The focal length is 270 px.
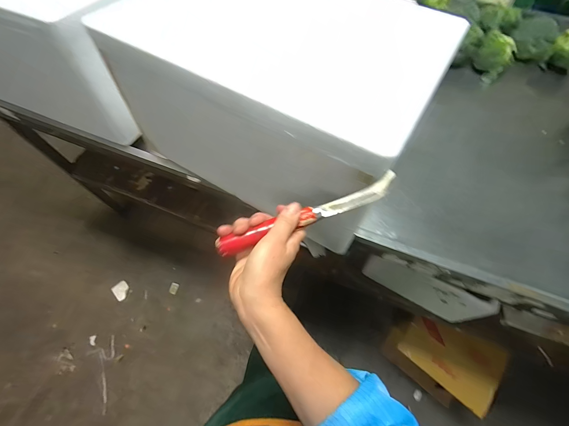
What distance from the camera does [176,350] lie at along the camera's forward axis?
1.25 metres

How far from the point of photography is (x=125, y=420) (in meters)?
1.14

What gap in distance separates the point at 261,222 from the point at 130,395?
1.33 m

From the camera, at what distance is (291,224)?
29.5 cm

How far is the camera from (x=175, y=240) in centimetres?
140.4

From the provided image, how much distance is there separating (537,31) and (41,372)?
2.34 meters

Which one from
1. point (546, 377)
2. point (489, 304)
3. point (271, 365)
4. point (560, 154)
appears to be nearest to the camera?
point (271, 365)

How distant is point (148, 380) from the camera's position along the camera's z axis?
1.20m

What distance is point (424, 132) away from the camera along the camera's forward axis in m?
0.76

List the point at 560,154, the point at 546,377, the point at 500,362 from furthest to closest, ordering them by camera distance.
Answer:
the point at 546,377 → the point at 500,362 → the point at 560,154

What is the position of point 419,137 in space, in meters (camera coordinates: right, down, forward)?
(0.380, -0.211, 0.756)

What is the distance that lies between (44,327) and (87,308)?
0.669ft

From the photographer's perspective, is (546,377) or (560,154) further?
(546,377)

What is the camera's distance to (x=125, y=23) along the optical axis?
0.51m

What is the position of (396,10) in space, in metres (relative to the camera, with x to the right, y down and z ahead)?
(0.233, -0.420, 0.560)

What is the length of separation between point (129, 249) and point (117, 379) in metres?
0.59

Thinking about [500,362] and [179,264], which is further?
[179,264]

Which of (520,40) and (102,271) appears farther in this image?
(102,271)

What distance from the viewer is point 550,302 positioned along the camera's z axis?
536mm

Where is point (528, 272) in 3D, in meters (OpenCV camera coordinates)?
(0.595, 0.144, 0.657)

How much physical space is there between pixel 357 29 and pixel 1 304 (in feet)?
6.40

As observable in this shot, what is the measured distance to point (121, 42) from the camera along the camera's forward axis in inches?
19.62

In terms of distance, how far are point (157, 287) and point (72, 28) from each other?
1155 millimetres
